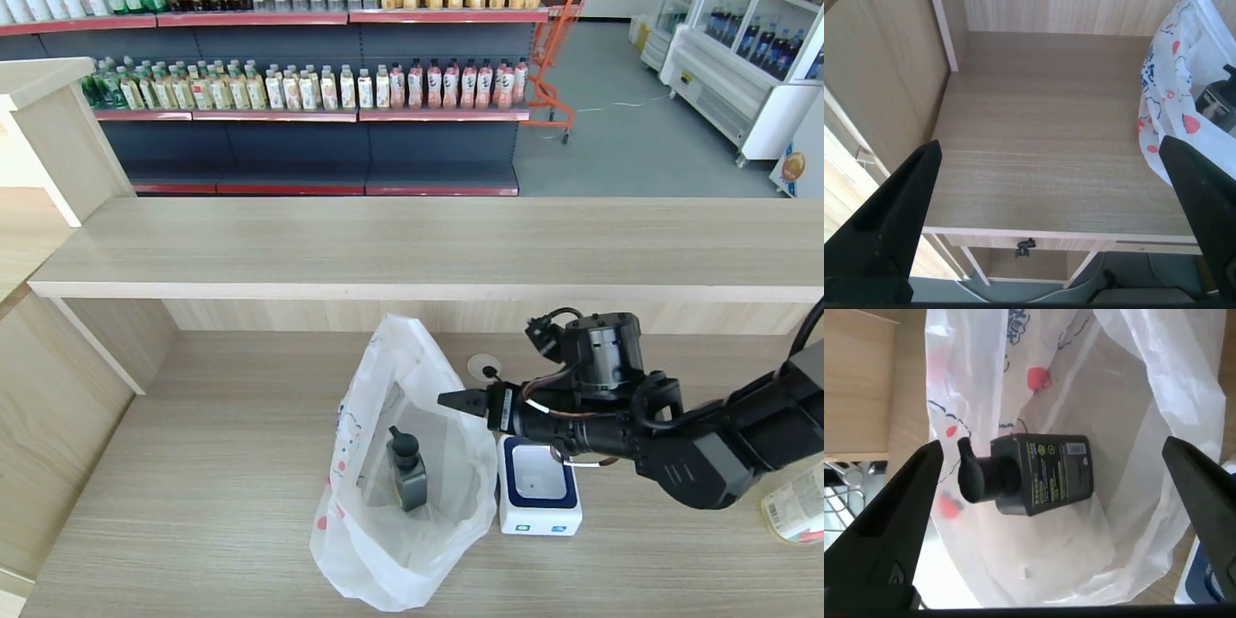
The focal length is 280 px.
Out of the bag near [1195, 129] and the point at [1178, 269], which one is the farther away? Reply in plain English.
Of the bag near [1195, 129] and the point at [1178, 269], the one farther from the camera is the point at [1178, 269].
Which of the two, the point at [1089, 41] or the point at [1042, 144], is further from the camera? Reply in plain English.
Between the point at [1089, 41] and the point at [1042, 144], the more distant from the lens is the point at [1089, 41].
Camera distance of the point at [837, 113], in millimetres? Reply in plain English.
Seen from the camera, the point at [837, 113] lies at a depth of 281 mm.
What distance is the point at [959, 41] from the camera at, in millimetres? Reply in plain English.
From where the picture was taken, the point at [959, 41] is about 574 mm away.
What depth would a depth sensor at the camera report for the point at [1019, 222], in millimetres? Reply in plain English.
Measured from the camera, the point at [1019, 222] is 396 mm away.
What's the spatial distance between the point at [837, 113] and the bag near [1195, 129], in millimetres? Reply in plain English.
A straight line from the point at [837, 113] to the bag near [1195, 129] would be 429 mm long.
